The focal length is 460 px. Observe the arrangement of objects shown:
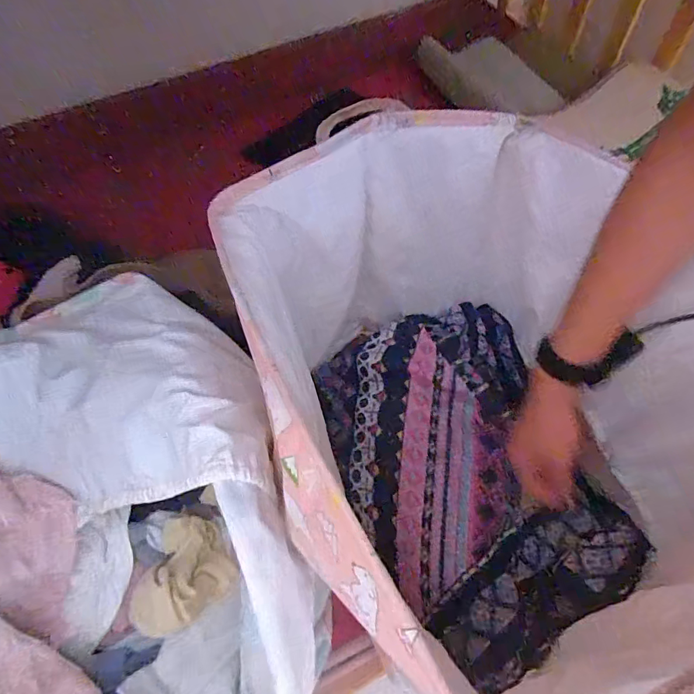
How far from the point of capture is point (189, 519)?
60.9cm

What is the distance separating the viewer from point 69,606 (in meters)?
0.543

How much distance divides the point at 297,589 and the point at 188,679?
0.713 feet

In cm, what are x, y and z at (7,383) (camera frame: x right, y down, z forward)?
(-38.9, 4.1, 52.3)

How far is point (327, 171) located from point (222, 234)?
0.449 feet

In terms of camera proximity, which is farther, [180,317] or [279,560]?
[180,317]

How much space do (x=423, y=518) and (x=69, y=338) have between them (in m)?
0.467

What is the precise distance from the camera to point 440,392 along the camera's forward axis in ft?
1.986

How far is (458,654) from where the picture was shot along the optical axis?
0.468 metres

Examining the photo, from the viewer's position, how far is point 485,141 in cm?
55.4

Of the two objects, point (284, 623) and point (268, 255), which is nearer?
point (284, 623)

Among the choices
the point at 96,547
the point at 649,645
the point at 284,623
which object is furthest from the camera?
the point at 96,547

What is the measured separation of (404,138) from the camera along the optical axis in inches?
20.61

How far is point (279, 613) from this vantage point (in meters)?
0.385

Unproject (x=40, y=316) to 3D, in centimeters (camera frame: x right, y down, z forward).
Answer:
(-37.8, -3.8, 56.5)

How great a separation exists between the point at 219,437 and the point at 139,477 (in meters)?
0.140

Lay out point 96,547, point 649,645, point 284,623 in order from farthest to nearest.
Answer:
1. point 96,547
2. point 649,645
3. point 284,623

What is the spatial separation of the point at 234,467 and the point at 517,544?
0.346 meters

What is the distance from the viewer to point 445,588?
0.510 metres

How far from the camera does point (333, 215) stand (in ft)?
1.805

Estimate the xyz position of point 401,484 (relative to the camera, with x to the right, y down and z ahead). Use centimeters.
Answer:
(6.8, 17.0, 56.5)

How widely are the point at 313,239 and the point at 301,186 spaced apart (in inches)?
2.41
